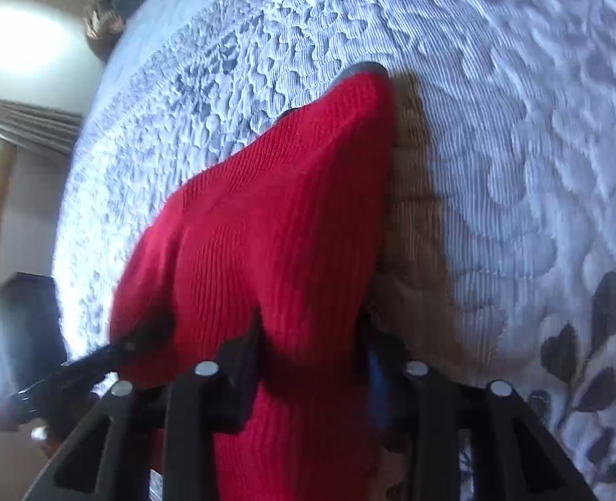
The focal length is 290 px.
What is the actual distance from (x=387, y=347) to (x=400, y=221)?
2.19 inches

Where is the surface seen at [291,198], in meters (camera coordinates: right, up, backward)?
(-0.007, 0.021, -0.115)

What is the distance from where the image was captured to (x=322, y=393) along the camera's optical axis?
98 mm

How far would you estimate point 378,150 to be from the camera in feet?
0.385

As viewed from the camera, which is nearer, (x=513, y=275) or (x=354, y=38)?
(x=513, y=275)

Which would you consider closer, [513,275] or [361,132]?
[513,275]

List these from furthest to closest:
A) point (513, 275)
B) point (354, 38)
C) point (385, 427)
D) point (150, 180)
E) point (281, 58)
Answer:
point (150, 180), point (281, 58), point (354, 38), point (513, 275), point (385, 427)

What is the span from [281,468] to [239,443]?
0.078ft

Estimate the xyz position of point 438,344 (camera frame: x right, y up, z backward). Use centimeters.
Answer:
(5.3, -3.8, -10.4)

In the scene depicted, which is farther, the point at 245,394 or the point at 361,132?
the point at 361,132

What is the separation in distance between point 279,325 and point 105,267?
42.7 cm

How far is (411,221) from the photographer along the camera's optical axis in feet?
0.389

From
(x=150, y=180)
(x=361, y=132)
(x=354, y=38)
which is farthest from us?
(x=150, y=180)

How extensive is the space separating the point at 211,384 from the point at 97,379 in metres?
0.143

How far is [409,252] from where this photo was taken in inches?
4.62

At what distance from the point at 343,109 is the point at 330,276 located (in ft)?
0.264

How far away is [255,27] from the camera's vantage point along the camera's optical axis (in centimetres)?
24.8

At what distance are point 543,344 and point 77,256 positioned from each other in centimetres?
76.4

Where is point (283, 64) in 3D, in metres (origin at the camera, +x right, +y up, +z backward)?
(-0.021, 0.153, -0.203)

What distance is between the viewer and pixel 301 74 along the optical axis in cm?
18.7

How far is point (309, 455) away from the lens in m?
0.092

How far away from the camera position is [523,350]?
0.083m

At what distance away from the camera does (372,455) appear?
0.105 meters
